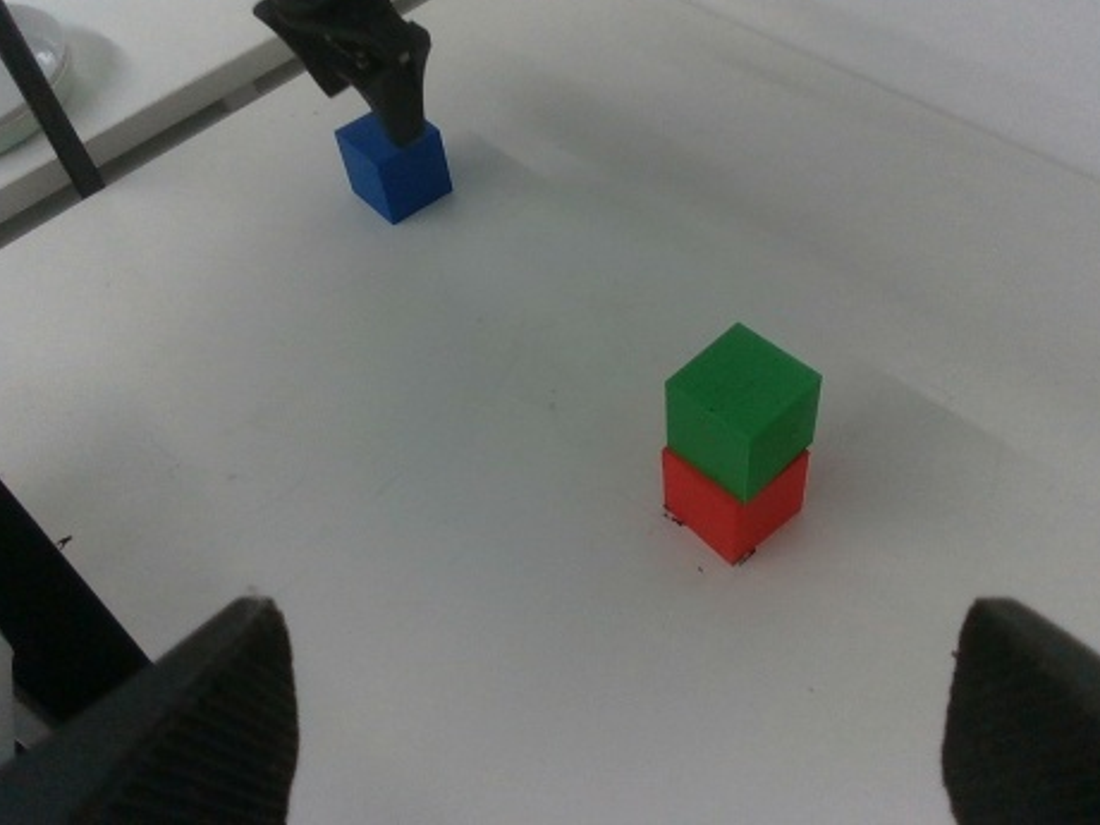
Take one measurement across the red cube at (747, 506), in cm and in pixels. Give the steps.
Actual size ≈ 6.6 cm
Edge pixels: (665, 505), (798, 507)
Size in the image = sqrt((798 - 665)^2 + (507 - 505)^2) = 133 px
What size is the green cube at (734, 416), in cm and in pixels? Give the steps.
Actual size ≈ 6.7 cm
Edge pixels: (696, 468), (784, 351)
Size in the image = sqrt((784 - 696)^2 + (468 - 351)^2) = 146 px
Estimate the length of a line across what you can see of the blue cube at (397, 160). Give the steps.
Actual size ≈ 6.5 cm
Edge pixels: (353, 183), (441, 139)
Size in the image = sqrt((441 - 353)^2 + (183 - 139)^2) = 98 px
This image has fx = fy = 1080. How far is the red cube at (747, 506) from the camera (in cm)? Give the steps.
Distance from the camera = focal length * actual size / size in the image = 1080 * 6.6 / 133 = 53.6 cm
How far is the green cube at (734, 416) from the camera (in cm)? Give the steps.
Distance from the camera = focal length * actual size / size in the image = 1080 * 6.7 / 146 = 49.6 cm
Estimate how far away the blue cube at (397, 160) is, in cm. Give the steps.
Distance from the camera = focal length * actual size / size in the image = 1080 * 6.5 / 98 = 71.6 cm
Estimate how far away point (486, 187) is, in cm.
71.9
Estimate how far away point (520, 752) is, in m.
0.487
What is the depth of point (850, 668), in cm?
49.5
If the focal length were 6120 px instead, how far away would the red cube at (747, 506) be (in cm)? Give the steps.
Distance from the camera = focal length * actual size / size in the image = 6120 * 6.6 / 133 = 303.7 cm
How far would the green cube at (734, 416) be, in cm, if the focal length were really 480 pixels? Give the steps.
Distance from the camera = focal length * actual size / size in the image = 480 * 6.7 / 146 = 22.0 cm
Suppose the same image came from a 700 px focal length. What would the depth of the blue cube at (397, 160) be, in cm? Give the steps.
Distance from the camera = focal length * actual size / size in the image = 700 * 6.5 / 98 = 46.4 cm
